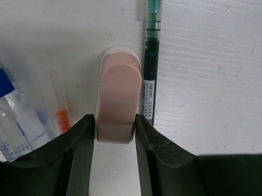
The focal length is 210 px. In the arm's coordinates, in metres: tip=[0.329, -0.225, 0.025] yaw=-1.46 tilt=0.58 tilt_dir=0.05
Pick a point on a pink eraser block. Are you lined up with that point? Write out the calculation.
Pink eraser block: pixel (117, 100)
Where the gripper would land: (114, 117)
Error right in the picture ~ 0.002 m
Error up in the picture ~ 0.025 m
Picture right, in the arm's axes = (cos(yaw), sin(yaw)) = (cos(-1.46), sin(-1.46)) = (0.111, -0.994)
Picture up, in the arm's axes = (-sin(yaw), cos(yaw)) = (0.994, 0.111)
Move = error right * picture right + error up * picture up = 0.002 * (0.111, -0.994) + 0.025 * (0.994, 0.111) = (0.025, 0.001) m
Target = tip + move = (0.329, -0.225) + (0.025, 0.001) = (0.354, -0.224) m
Distance to move = sqrt(0.025**2 + 0.001**2) = 0.025 m
Lined up (within 0.02 m)? 0.025 >= 0.02, so no
